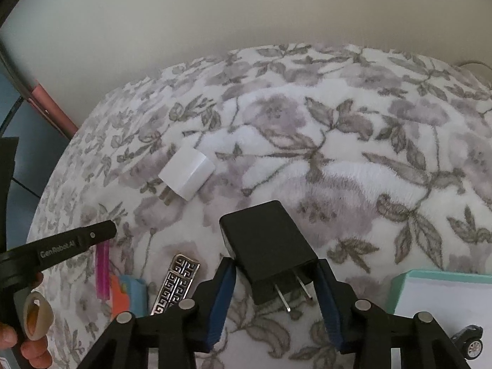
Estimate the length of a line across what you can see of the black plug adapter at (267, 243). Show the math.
Physical size ≈ 5.3 cm
Opposite edges: (249, 207), (291, 291)
Size in pixels = √((291 − 249)² + (291 − 207)²) = 94 px
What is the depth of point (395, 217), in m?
0.14
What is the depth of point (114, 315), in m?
0.14
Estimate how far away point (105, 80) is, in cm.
49.4
